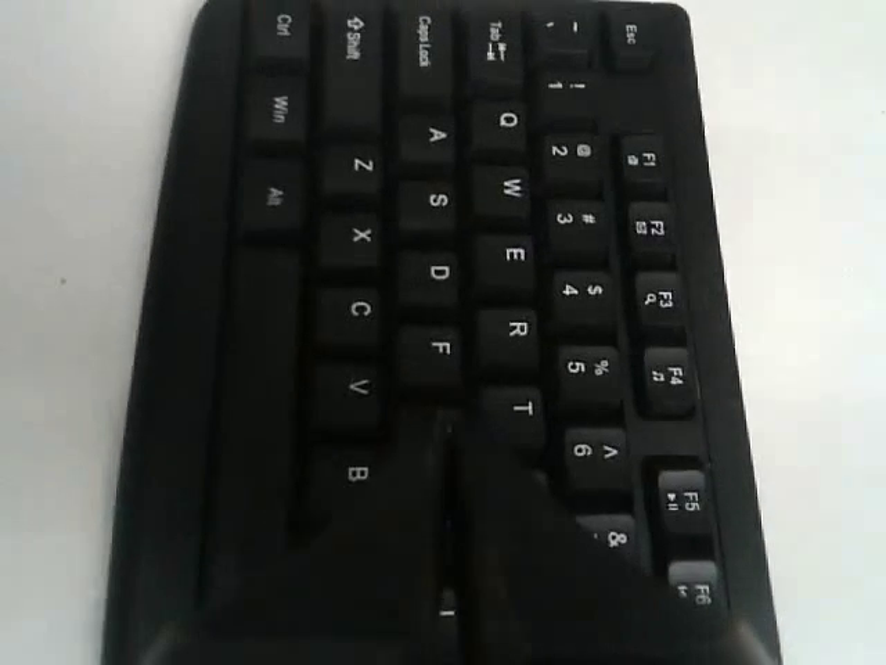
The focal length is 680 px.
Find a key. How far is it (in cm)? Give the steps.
Pixel: (272, 187)
Opposite edges: (273, 160), (273, 236)
Size in the image = 236 - 160 = 76 px
True size ~ 2.0 cm
Distance = focal length * true size / size in the image = 680 * 2.0 / 76 = 17.9 cm
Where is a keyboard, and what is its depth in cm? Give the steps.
Pixel: (432, 204)
Opposite edges: (140, 332), (728, 322)
Size in the image = sqrt((728 - 140)**2 + (332 - 322)**2) = 588 px
True size ~ 14.3 cm
Distance = focal length * true size / size in the image = 680 * 14.3 / 588 = 16.5 cm
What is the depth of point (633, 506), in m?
0.154
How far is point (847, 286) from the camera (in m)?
0.197
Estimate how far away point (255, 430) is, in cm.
15.3
